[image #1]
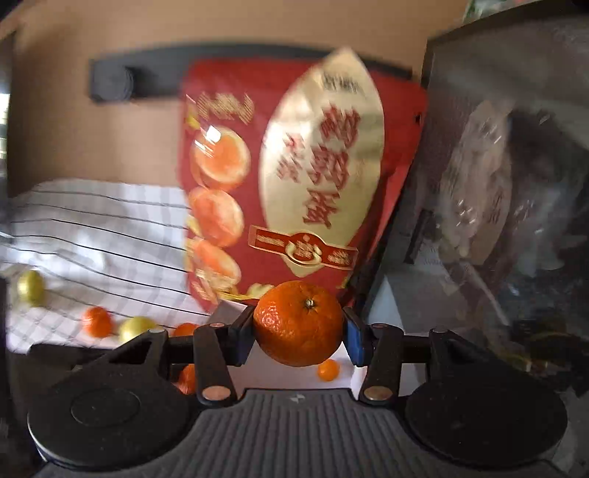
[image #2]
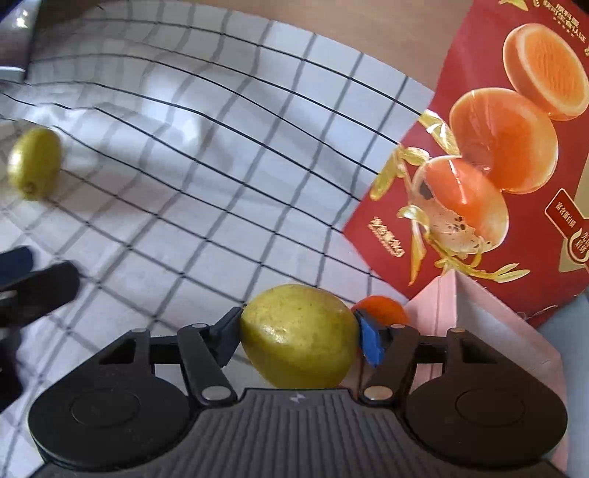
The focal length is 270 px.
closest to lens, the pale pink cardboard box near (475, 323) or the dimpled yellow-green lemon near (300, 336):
the dimpled yellow-green lemon
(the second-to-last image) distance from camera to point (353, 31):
0.263 metres
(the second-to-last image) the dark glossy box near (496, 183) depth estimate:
0.150 metres
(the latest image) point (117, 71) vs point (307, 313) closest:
point (307, 313)
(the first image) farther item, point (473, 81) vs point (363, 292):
point (363, 292)
